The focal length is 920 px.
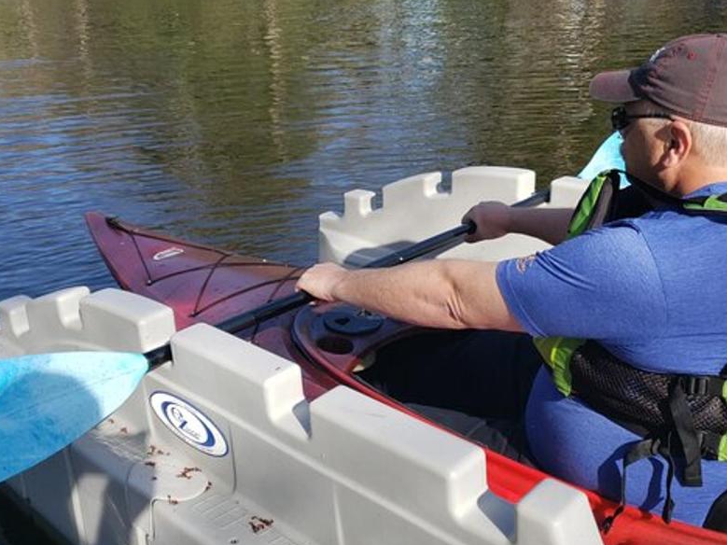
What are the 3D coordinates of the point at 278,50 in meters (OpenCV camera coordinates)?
(-1.74, -4.52, 18.66)

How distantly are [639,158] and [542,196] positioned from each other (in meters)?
2.38

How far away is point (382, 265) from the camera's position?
4.07m

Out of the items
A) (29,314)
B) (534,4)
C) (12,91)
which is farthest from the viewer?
(534,4)

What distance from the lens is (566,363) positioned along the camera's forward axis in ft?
7.95

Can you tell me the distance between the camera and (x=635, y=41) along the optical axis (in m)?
18.2

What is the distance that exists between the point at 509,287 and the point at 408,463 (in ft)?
1.65

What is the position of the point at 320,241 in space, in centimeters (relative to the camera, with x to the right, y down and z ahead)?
(-26, -19, 552)

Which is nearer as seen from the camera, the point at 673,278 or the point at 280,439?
the point at 673,278

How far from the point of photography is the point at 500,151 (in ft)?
36.8

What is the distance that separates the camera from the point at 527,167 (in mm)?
10545

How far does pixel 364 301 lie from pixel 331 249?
2.75 meters

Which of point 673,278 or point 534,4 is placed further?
point 534,4

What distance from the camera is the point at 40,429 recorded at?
3.14m

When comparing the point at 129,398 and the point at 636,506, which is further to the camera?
the point at 129,398

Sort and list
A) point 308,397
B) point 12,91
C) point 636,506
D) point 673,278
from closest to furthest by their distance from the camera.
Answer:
point 673,278 → point 636,506 → point 308,397 → point 12,91

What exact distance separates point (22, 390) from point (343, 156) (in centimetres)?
809

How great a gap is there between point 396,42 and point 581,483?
17.5m

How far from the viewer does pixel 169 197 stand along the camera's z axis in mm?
9683

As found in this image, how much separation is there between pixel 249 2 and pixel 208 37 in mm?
7306

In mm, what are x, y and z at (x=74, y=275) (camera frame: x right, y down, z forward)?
(-2463, 27, 7702)

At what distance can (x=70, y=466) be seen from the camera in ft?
11.4

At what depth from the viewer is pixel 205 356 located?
2873 millimetres
